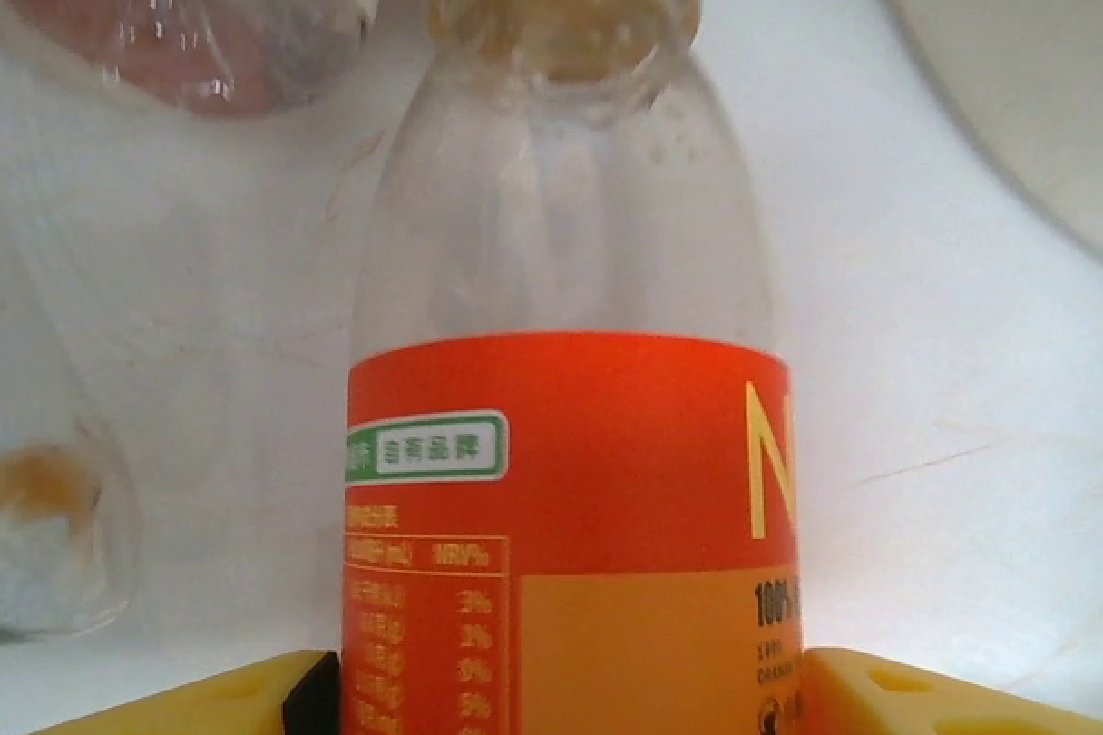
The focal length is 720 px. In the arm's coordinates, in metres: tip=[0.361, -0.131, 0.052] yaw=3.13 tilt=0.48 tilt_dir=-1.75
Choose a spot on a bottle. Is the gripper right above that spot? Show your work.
Bottle: pixel (574, 612)
Spot straight below the gripper: (568, 685)
Offset right in the image ≈ -0.001 m
Offset up in the image ≈ 0.015 m
Image right, in the arm's axes = (cos(yaw), sin(yaw)) = (cos(3.13), sin(3.13)) = (-1.000, 0.012)
Image up, in the arm's axes = (-sin(yaw), cos(yaw)) = (-0.012, -1.000)
Move = offset right * image right + offset up * image up = -0.001 * (-1.000, 0.012) + 0.015 * (-0.012, -1.000) = (0.001, -0.015) m
Goal = tip + move = (0.361, -0.131) + (0.001, -0.015) = (0.362, -0.146) m
Distance to move = sqrt(0.001^2 + (-0.015)^2) = 0.015 m
Lined up (within 0.02 m)? 0.015 < 0.02, so yes
